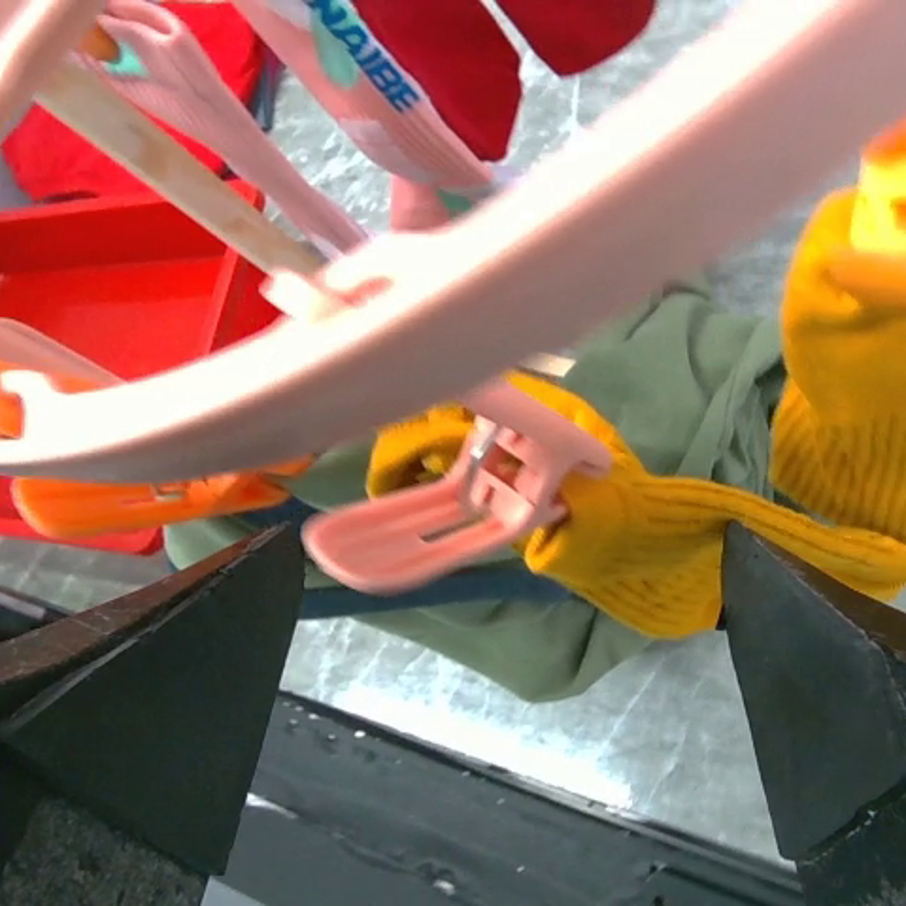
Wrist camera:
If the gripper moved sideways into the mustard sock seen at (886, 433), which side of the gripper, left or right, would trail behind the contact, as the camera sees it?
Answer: left
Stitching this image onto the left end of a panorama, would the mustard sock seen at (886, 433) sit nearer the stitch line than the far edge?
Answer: yes
